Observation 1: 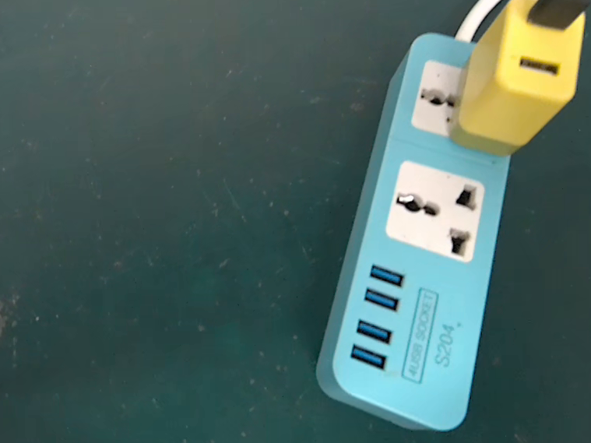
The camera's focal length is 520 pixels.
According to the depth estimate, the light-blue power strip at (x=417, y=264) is 0.230m from the camera.
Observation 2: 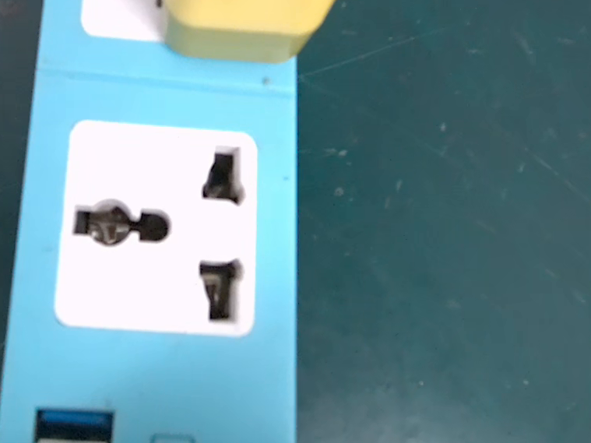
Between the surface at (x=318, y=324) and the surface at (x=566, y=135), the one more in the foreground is the surface at (x=318, y=324).
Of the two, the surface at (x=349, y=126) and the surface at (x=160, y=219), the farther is the surface at (x=349, y=126).
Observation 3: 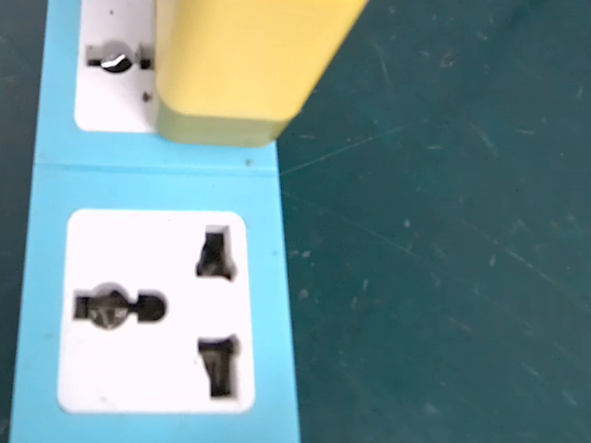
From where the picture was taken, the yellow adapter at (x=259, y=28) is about 0.073m away.
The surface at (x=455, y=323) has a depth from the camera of 0.131m.
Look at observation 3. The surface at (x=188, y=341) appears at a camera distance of 0.088m.
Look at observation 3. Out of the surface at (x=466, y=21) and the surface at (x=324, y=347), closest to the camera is the surface at (x=324, y=347).
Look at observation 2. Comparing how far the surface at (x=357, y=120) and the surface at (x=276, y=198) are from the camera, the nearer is the surface at (x=276, y=198).
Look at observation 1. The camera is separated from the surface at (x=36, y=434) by 0.208m.
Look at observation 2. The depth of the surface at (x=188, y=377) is 0.081m.
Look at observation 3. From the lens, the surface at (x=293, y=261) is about 0.125m away.
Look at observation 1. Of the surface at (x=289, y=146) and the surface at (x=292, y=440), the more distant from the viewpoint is the surface at (x=289, y=146).
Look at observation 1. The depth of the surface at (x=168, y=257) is 0.239m.
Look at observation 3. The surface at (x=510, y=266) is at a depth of 0.139m.
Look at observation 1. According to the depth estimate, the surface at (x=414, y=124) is 0.250m from the camera.
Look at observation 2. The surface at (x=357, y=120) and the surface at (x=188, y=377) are 0.073m apart.
